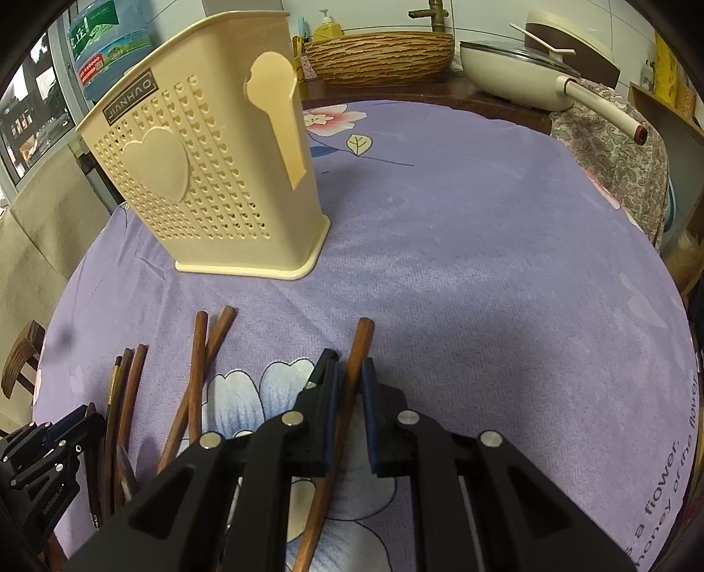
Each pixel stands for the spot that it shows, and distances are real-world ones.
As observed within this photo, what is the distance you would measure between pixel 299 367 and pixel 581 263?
0.626 feet

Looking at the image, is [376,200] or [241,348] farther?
[376,200]

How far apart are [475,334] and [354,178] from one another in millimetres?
172

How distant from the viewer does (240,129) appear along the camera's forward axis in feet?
0.289

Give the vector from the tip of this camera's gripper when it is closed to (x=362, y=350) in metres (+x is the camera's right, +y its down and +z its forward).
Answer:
(0.004, -0.011, 0.001)

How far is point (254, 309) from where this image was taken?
16.1 centimetres

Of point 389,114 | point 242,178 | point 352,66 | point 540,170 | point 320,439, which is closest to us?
point 320,439

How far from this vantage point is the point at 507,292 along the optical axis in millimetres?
135

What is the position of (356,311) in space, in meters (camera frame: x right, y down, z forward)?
(0.003, 0.008, 0.148)

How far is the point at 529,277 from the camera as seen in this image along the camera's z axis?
5.38 inches

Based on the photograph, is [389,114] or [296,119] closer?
[296,119]

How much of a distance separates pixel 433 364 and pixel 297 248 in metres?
0.101

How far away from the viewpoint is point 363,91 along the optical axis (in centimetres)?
46.2

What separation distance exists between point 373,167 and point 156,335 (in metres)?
0.235

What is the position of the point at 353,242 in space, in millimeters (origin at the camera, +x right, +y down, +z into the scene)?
(1, -37, 179)

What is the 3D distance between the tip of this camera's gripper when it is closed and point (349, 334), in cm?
2.1

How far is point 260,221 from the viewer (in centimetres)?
13.4

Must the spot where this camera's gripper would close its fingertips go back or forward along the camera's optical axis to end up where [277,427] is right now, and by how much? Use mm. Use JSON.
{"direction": "back", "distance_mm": 58}

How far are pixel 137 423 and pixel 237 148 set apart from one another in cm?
17.7

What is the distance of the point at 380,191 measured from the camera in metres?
0.209

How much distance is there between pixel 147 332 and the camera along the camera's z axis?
164mm

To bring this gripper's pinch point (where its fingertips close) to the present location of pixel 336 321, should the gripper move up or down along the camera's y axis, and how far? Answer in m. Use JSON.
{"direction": "up", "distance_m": 0.024}

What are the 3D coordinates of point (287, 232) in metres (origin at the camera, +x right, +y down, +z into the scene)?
(-0.035, -0.037, 0.145)

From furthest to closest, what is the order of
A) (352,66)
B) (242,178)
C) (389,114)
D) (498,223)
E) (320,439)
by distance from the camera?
1. (352,66)
2. (389,114)
3. (498,223)
4. (242,178)
5. (320,439)

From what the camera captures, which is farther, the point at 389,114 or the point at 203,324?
the point at 389,114

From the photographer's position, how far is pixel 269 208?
12.7cm

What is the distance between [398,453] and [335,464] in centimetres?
4.9
